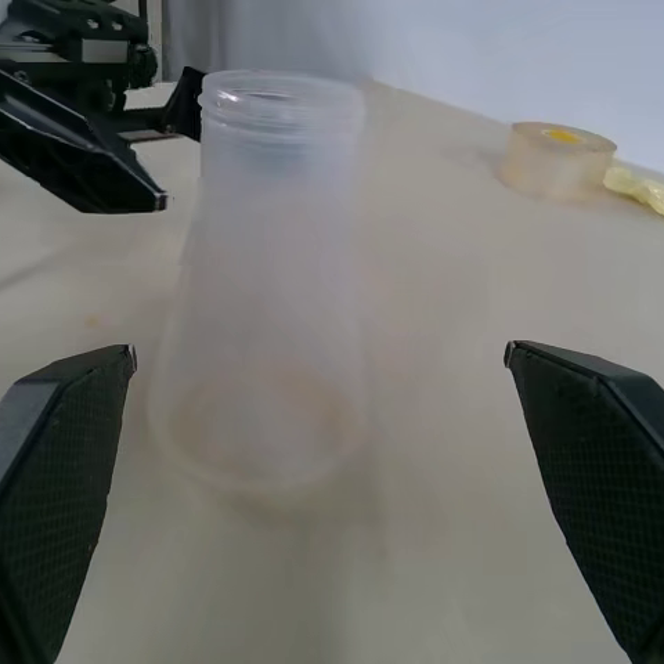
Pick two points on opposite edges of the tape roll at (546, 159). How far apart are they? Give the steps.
True span ≈ 9.0 cm
Edge pixels: (507, 148), (604, 176)
Apparent span = √((604 − 507)² + (176 − 148)²) = 101 px
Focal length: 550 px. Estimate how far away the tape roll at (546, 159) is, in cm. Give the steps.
Depth = focal length × true span / apparent span = 550 × 9.0 / 101 = 49.0 cm
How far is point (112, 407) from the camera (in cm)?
9.1
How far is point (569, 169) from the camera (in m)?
0.493
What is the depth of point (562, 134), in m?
0.516
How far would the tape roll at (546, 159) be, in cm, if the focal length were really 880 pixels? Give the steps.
Depth = focal length × true span / apparent span = 880 × 9.0 / 101 = 78.4 cm
